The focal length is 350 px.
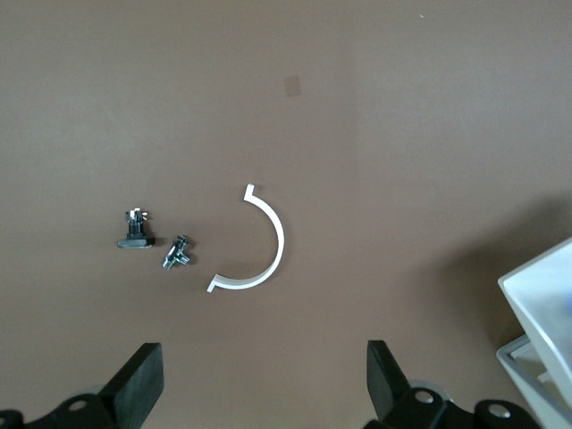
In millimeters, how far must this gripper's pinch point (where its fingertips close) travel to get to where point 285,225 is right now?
415

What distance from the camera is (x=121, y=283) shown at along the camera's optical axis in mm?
610

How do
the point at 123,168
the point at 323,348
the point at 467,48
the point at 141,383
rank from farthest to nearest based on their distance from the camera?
the point at 323,348 → the point at 123,168 → the point at 467,48 → the point at 141,383

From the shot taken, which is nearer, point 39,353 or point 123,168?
point 123,168

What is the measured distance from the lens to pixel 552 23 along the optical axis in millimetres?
502

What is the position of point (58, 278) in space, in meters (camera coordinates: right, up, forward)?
(-0.412, -0.107, 0.614)

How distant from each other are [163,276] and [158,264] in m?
0.022

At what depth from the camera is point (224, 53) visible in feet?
1.742

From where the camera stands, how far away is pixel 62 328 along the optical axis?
0.632m

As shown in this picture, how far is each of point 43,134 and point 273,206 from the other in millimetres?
398

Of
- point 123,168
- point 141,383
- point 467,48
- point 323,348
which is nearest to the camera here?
point 141,383

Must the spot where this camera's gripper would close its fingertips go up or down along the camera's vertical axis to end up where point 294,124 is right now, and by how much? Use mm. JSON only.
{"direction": "up", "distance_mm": 210}

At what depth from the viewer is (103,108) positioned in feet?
1.822

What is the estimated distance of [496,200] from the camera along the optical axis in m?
0.553

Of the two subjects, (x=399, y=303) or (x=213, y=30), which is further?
(x=399, y=303)

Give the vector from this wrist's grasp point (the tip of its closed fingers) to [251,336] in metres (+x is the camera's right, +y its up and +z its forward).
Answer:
(-0.056, -0.148, 0.452)

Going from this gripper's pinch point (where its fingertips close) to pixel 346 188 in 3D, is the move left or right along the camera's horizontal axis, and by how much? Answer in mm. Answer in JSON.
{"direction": "right", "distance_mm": 103}

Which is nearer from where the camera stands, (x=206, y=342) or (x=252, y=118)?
(x=252, y=118)

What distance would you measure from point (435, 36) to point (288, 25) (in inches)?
8.71

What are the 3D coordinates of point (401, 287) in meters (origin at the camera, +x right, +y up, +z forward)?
(0.192, -0.117, 0.587)

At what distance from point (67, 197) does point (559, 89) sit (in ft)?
2.633

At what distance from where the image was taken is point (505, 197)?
1.808 feet

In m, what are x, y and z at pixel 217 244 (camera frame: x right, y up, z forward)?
(-0.121, -0.044, 0.588)

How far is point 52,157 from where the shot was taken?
574mm

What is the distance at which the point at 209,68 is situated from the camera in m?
0.536

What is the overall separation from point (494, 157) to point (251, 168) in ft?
1.263

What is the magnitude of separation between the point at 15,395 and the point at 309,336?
1.897 ft
